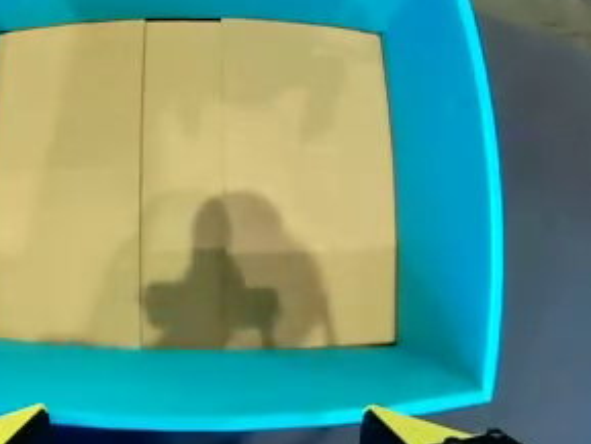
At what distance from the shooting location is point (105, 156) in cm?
32.0

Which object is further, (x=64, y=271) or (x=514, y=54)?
(x=514, y=54)

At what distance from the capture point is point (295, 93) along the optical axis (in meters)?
0.354

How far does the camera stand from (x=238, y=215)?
0.340 metres

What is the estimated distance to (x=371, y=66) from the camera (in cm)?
36.9

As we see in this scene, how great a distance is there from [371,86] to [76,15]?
0.862 feet

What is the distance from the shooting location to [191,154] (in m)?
0.335

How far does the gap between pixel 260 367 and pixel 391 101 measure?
24.5 centimetres

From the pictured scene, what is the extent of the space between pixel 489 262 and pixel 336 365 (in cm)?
13.1

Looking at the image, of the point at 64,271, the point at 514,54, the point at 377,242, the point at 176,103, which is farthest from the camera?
the point at 514,54

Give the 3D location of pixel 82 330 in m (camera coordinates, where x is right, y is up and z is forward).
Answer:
(-0.168, -0.087, 0.308)

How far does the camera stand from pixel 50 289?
0.305m

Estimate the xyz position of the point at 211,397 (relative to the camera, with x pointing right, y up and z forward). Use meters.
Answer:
(-0.044, -0.097, 0.221)

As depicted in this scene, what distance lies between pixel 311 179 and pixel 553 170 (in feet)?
0.919

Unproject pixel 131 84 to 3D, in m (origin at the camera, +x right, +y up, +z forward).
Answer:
(-0.131, 0.116, 0.327)

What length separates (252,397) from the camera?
0.739ft

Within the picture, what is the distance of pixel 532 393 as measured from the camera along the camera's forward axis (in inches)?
15.62

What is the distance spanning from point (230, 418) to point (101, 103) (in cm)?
26.5

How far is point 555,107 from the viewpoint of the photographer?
42.1 centimetres

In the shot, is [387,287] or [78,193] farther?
[387,287]

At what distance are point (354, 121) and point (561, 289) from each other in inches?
11.49

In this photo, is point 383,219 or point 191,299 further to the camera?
point 383,219

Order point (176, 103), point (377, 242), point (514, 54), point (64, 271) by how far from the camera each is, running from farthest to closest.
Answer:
1. point (514, 54)
2. point (377, 242)
3. point (176, 103)
4. point (64, 271)
